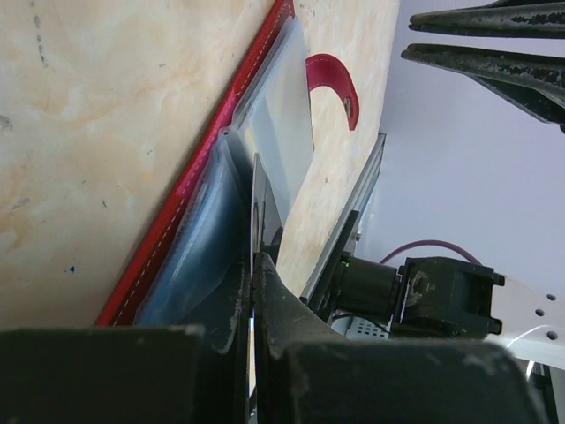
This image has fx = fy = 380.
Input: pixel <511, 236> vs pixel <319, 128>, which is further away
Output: pixel <511, 236>
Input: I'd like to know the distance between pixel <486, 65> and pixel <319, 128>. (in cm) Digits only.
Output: 15
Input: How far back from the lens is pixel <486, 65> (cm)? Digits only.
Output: 12
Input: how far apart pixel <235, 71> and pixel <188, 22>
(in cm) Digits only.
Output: 3
